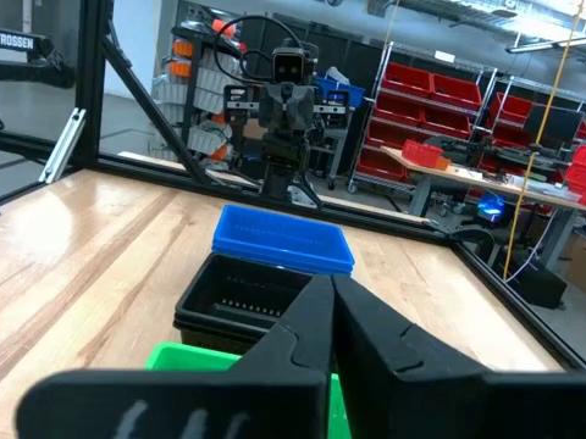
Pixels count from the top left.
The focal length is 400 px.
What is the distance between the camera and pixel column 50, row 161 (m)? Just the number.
0.629

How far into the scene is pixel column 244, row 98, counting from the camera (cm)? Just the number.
57.1

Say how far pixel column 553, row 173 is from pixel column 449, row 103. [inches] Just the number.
45.2

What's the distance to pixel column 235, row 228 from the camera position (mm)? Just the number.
501

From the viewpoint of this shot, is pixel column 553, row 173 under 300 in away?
yes

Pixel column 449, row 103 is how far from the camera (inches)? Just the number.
149.1

